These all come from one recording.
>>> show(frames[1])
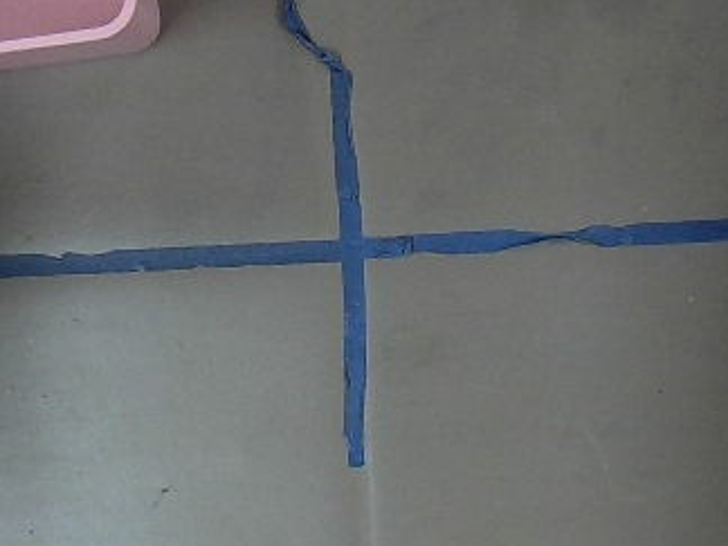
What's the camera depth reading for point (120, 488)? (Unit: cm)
48 cm
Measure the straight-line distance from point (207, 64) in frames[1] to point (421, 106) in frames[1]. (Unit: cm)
10 cm
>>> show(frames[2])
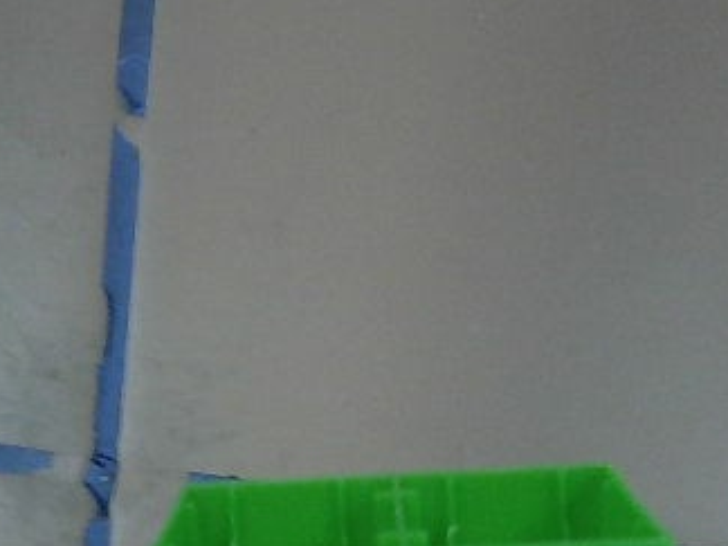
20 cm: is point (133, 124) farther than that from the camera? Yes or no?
Yes
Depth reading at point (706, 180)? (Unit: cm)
33 cm
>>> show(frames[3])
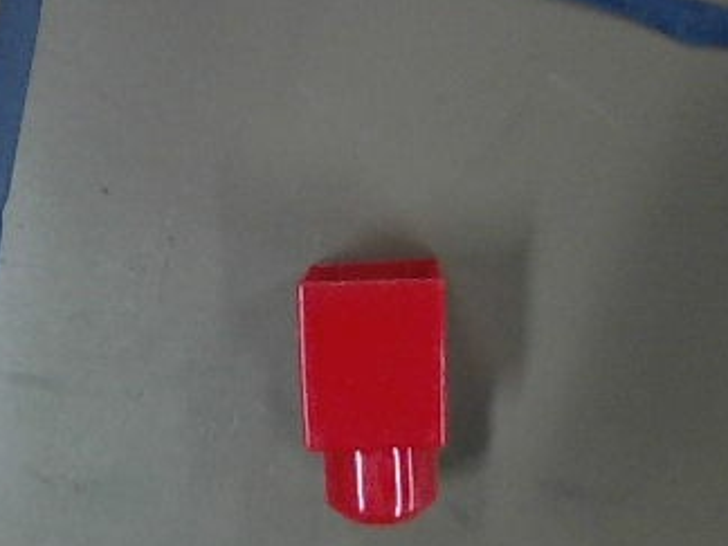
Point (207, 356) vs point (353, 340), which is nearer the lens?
Point (353, 340)
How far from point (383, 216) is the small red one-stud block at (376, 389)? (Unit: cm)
5 cm
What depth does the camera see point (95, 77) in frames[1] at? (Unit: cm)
47 cm
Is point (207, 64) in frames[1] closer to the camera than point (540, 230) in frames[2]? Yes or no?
No
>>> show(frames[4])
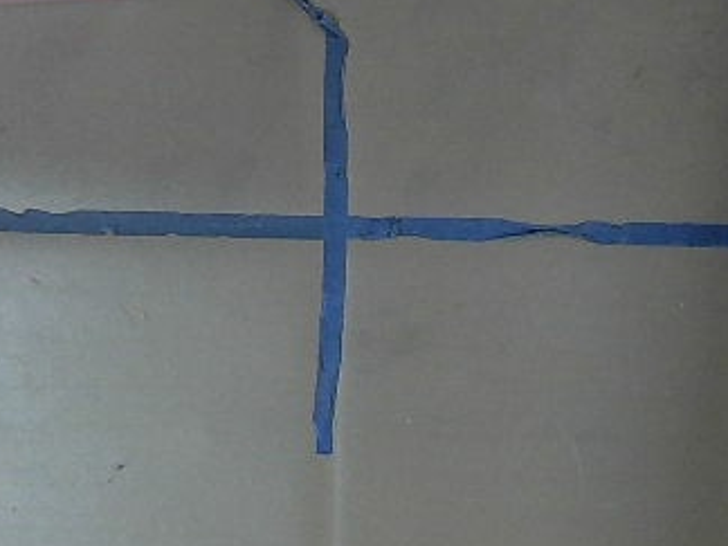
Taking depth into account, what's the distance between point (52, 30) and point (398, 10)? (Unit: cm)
14 cm
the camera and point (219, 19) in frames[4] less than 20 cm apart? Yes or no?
No
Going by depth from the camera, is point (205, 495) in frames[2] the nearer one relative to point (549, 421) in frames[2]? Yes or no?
Yes
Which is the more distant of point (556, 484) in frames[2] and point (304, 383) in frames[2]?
Point (304, 383) in frames[2]
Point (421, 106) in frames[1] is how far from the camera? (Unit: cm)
47 cm
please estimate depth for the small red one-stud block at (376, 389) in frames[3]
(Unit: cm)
22 cm
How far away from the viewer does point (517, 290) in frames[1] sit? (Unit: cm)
48 cm
